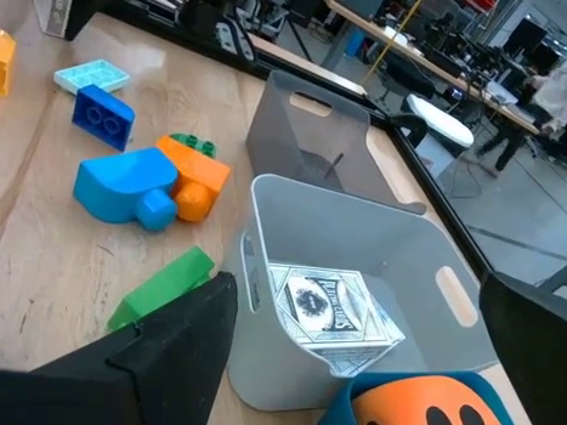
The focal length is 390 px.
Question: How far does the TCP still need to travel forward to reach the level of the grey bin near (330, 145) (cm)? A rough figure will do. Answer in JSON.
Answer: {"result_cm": 41}

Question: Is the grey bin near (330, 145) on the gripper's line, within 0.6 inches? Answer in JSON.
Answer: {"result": false}

